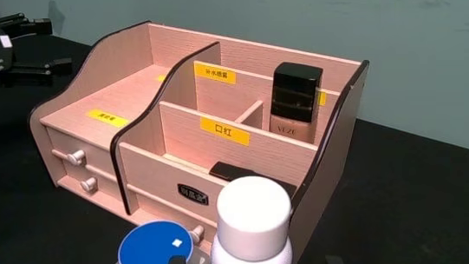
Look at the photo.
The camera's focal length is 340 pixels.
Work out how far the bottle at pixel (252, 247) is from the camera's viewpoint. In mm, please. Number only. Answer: 152
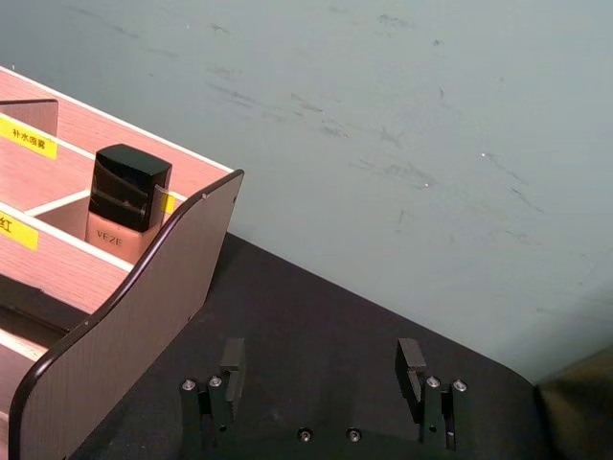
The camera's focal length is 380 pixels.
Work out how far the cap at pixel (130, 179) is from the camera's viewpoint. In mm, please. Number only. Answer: 219
